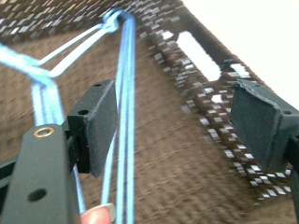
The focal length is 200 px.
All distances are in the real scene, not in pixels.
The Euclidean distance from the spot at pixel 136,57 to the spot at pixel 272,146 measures 10.9 in.
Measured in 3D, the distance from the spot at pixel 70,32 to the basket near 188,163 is 10.7 in.
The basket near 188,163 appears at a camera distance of 9.8 in.
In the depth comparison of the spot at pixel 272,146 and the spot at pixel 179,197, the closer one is the spot at pixel 272,146.
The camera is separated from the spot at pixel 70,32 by 13.0 in.
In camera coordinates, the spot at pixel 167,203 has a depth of 8.7 in.
